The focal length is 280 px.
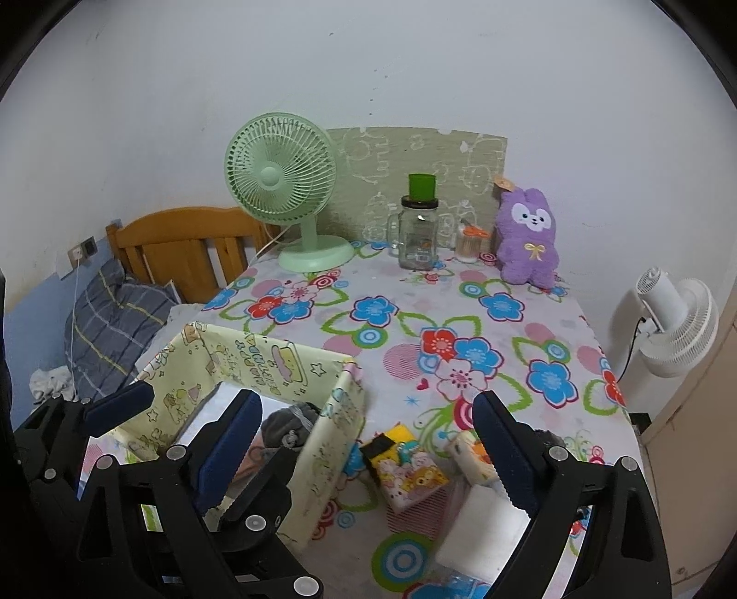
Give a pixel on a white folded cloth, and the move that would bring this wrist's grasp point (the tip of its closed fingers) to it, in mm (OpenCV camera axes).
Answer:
(484, 525), offset (86, 118, 24)

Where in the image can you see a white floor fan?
(677, 327)

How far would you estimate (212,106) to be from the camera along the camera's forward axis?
0.539m

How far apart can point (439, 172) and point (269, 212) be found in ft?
1.225

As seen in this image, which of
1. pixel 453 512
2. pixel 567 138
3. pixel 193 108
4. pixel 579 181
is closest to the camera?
pixel 453 512

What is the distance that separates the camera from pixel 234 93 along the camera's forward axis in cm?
51.5

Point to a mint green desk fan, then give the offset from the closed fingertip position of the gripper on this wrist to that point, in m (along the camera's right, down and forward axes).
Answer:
(286, 194), offset (-0.138, -0.244, 0.311)

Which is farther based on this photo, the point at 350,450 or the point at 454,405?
the point at 454,405

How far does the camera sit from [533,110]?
0.410 m

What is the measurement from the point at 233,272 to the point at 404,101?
27.06 inches

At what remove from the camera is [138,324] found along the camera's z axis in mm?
717

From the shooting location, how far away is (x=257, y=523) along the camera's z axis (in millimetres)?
68

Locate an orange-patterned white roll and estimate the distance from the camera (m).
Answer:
[475,454], 0.205 m

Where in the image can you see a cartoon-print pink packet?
(415, 479)

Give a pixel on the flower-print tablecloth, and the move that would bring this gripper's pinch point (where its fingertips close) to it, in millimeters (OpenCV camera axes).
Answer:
(461,323), offset (143, -25, 286)

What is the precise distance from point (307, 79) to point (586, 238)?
2.552 feet

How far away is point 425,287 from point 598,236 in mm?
502

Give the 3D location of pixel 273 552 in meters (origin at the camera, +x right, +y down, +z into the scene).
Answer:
(-0.029, 0.073, 0.062)

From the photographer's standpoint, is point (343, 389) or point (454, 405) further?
point (454, 405)

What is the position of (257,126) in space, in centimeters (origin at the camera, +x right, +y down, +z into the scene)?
(-18.3, -32.0, 37.6)

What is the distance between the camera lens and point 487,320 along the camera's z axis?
0.416 m

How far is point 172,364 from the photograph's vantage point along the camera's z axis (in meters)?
0.244

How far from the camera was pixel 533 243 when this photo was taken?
47.1 centimetres
